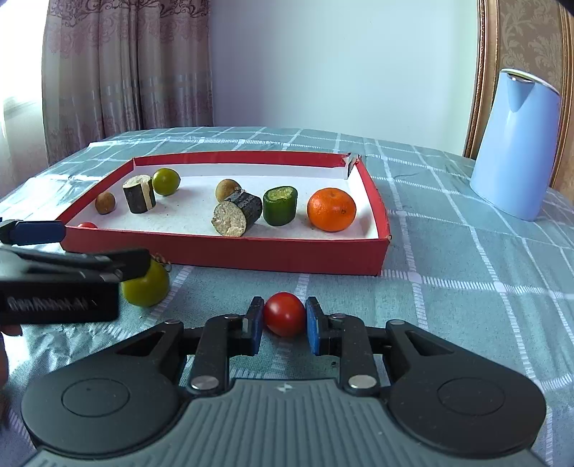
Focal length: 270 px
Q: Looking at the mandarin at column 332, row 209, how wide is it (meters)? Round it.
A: ~0.04 m
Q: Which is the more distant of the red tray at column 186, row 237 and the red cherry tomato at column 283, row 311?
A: The red tray
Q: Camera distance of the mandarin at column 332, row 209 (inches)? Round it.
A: ~9 in
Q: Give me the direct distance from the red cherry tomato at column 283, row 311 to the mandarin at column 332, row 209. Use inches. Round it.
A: ~5 in
